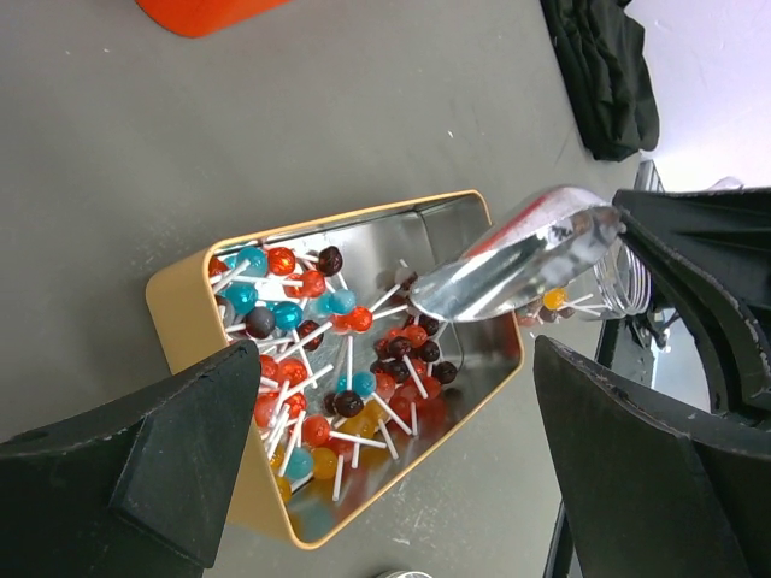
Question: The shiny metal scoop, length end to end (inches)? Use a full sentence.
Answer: The length of the shiny metal scoop is about 3.9 inches.

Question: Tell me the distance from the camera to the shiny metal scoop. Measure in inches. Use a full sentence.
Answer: The range from the camera to the shiny metal scoop is 8.8 inches.

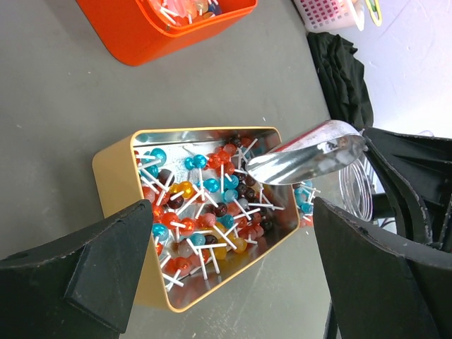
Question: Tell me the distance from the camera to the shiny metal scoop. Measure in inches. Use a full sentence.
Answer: The range from the camera to the shiny metal scoop is 9.7 inches.

